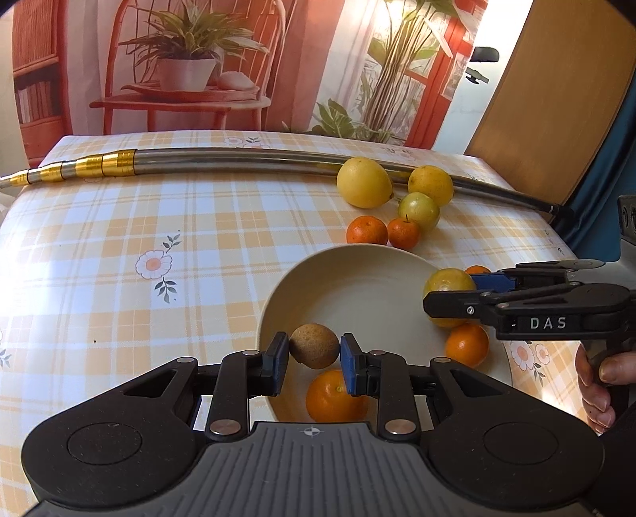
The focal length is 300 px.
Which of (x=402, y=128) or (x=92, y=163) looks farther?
(x=402, y=128)

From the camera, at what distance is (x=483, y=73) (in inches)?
29.79

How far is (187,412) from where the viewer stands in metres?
0.073

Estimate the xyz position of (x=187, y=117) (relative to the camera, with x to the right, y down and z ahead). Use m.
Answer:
(-0.311, -0.377, 0.625)

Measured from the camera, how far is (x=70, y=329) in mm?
159

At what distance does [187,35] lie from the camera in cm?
46.7

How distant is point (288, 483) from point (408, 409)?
1.46 inches

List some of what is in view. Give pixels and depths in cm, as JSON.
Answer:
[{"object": "tablecloth", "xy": [119, 246], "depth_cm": 21.9}]

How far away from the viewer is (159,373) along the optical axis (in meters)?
0.081

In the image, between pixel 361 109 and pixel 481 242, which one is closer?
pixel 481 242

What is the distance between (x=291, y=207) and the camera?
30.4 centimetres

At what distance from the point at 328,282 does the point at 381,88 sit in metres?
0.667

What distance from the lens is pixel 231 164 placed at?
0.313 meters

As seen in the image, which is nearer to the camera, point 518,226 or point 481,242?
point 481,242

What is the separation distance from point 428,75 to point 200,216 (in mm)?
733

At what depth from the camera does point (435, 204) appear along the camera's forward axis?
0.304 meters

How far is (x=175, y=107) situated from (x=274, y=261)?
1.984 feet

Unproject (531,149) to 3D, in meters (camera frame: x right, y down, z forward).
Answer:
(0.556, -0.301, 0.557)
